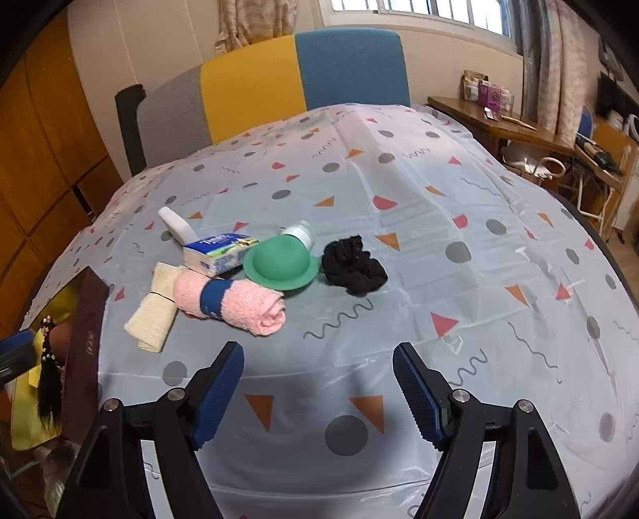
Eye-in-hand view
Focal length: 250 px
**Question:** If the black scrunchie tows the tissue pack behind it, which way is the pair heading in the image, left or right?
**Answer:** Right

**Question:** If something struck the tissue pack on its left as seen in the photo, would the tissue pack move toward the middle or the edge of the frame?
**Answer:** The middle

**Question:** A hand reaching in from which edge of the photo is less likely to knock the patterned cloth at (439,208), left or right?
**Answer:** Left

